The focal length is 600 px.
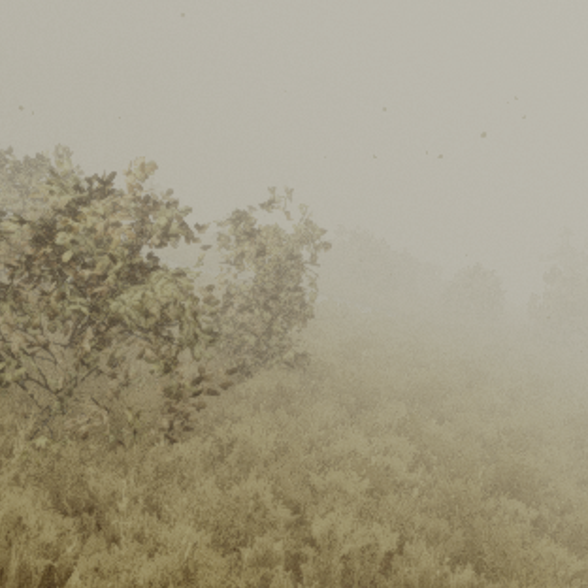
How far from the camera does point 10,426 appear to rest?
663 cm

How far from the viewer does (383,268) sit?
3006cm

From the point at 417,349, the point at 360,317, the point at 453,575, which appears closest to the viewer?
the point at 453,575

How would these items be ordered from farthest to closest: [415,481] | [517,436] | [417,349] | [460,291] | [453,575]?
[460,291]
[417,349]
[517,436]
[415,481]
[453,575]

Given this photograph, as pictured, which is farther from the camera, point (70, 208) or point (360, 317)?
point (360, 317)

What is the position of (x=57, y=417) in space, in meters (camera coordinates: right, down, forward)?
(-2.36, 1.27, 6.83)

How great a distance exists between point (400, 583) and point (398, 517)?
80cm

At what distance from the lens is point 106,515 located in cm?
517

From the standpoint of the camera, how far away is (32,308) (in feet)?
21.3

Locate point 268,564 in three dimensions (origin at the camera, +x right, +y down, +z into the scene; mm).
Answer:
(-164, 2244, 5209)

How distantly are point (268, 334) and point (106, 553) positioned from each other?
510 centimetres

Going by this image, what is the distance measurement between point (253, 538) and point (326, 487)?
1.39m

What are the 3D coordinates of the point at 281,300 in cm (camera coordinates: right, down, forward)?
(-12, 10, 951)

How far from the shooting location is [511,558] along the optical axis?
5.27 meters

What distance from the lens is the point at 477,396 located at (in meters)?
11.6

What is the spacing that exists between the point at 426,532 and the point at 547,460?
4330mm

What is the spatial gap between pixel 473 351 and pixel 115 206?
12.3m

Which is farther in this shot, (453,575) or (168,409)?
(168,409)

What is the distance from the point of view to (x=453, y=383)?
40.6 feet

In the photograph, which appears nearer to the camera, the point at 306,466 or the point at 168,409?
the point at 168,409

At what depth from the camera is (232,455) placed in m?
6.55

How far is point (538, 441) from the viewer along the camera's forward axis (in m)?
10.2
